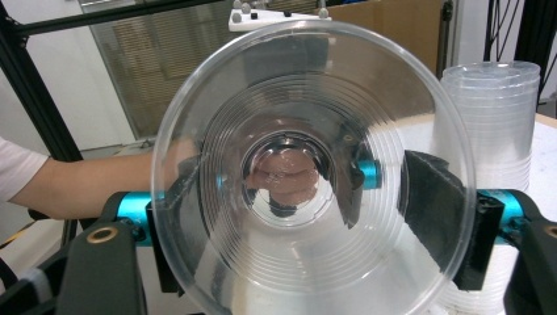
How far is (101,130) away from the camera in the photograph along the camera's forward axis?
8.687ft

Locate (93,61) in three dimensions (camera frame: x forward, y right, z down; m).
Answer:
(2.403, -1.561, -0.817)

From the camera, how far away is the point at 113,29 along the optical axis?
233.6 cm

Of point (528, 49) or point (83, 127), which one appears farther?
point (83, 127)

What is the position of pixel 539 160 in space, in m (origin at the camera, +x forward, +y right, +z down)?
(0.385, 0.355, 0.005)

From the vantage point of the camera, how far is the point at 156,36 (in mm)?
2396

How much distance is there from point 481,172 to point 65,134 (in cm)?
125.4

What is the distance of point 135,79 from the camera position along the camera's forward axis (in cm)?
251.8

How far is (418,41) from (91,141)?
9.424 feet

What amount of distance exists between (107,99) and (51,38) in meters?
0.584

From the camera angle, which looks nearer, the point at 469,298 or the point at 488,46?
the point at 469,298

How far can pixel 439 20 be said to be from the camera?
6.055 feet

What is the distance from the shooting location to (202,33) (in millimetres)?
2431

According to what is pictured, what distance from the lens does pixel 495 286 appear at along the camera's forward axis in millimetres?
205

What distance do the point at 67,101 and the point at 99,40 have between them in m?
0.627

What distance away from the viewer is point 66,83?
7.998 feet

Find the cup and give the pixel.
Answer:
[315,171]

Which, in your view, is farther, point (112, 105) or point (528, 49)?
point (112, 105)
